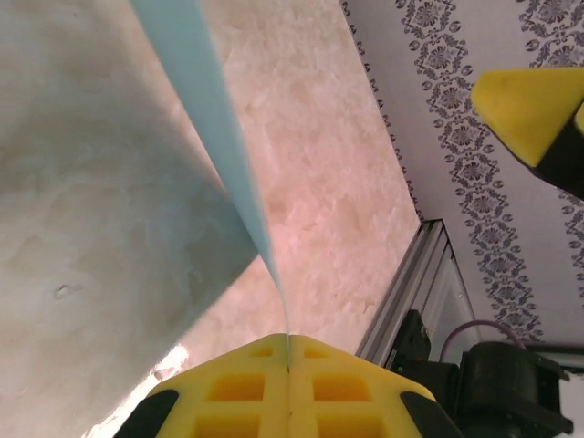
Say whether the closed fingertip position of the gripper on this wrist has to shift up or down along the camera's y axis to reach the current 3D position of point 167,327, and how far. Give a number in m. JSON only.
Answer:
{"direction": "down", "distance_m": 0.028}

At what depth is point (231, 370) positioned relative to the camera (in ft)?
0.236

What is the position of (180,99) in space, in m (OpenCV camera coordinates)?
(-0.072, -0.084, 0.243)

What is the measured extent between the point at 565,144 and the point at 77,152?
0.834ft

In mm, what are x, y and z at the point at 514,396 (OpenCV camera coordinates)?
(183, 140, 285)

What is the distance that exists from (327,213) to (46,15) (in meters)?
0.259

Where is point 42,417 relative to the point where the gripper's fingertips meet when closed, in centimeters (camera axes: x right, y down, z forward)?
(-11.1, 5.4, 6.8)

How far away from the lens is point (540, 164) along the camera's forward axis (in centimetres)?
18.9

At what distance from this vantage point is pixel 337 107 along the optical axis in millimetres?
404

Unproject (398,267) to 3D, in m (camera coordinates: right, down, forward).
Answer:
(0.147, 0.060, 0.469)

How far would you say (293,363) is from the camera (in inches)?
2.93

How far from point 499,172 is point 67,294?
57.9cm

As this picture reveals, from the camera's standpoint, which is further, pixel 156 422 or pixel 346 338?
pixel 346 338

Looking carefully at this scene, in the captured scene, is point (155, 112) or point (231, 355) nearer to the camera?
point (231, 355)

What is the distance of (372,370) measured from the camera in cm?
7.2

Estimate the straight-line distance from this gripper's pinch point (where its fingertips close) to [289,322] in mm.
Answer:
208

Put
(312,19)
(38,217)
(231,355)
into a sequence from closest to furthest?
(231,355)
(38,217)
(312,19)

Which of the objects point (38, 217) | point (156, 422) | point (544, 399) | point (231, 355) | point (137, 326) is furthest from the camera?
point (544, 399)

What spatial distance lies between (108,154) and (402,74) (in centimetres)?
47.2

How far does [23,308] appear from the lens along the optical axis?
0.529 feet

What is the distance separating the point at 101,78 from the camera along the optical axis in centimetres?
20.4

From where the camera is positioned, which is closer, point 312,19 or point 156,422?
point 156,422

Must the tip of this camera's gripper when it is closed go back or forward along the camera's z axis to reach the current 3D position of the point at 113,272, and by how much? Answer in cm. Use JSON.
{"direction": "forward", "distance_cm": 10.0}

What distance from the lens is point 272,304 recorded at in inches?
11.17

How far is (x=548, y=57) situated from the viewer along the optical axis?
1.469 feet

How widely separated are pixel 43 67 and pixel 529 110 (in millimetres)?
251

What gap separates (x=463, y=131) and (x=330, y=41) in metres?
0.259
